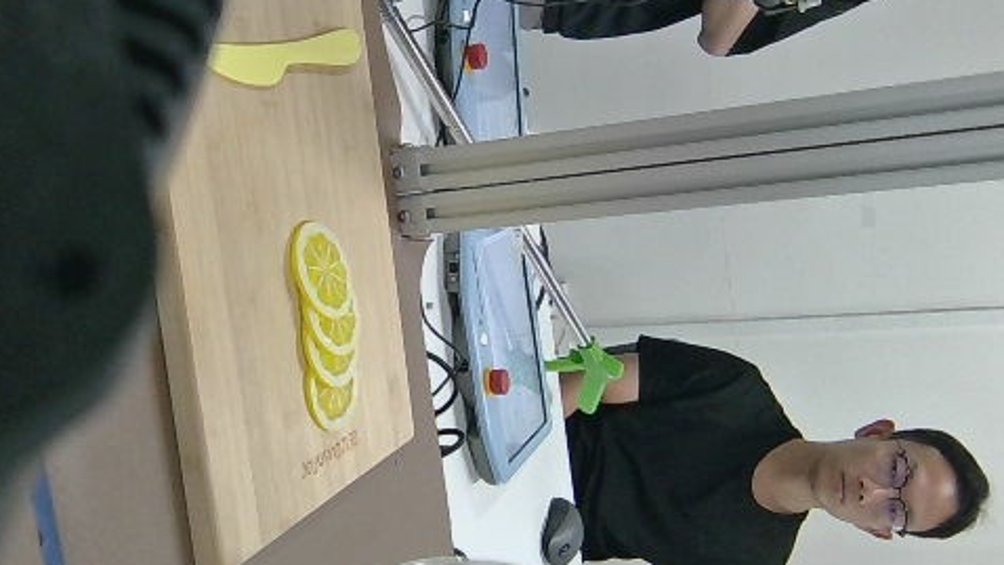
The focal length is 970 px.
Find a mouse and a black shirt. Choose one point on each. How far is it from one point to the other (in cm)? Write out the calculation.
Mouse: at (561, 538), depth ≈ 131.7 cm
Black shirt: at (662, 465), depth ≈ 176.0 cm
Difference across the image ≈ 26.8 cm
Depth difference = 176.0 − 131.7 = 44.3 cm
Total distance = √(difference across the image² + depth difference²) = √(26.8² + 44.3²) = 51.8 cm
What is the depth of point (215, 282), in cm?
48.7
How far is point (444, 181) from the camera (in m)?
0.691
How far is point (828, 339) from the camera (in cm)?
241.1
